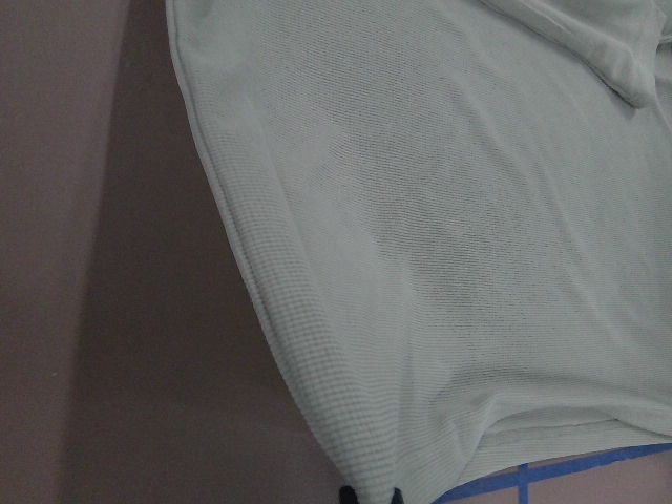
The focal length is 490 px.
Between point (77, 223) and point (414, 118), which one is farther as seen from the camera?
point (414, 118)

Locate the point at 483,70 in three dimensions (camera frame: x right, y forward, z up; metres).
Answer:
(0.108, 0.361, 0.136)

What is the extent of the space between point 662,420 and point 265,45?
420 mm

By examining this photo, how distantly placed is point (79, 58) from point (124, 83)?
0.022 m

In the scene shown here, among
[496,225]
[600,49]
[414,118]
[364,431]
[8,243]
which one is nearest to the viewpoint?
[364,431]

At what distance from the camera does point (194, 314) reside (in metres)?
0.248

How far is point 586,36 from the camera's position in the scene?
41.4 centimetres

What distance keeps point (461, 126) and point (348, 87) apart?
3.59 inches

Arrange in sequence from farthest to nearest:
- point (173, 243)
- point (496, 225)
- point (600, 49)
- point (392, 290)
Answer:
1. point (600, 49)
2. point (496, 225)
3. point (392, 290)
4. point (173, 243)

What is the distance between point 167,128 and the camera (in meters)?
0.250

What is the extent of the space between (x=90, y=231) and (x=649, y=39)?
0.522m

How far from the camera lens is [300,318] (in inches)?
6.30

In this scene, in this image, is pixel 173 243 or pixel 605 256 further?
pixel 605 256

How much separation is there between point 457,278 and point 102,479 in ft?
0.761

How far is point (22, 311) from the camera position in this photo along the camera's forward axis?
21.5 centimetres

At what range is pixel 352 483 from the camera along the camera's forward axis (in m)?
0.145

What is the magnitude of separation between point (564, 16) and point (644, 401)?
324mm

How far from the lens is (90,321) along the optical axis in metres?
0.226

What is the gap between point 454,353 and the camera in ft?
1.006

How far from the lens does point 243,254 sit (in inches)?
6.78

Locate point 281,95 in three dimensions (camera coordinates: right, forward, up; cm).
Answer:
(-3.1, 28.1, 9.2)

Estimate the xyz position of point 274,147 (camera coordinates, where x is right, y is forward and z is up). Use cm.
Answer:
(-3.5, 27.5, 6.0)

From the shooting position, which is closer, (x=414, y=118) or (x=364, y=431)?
(x=364, y=431)
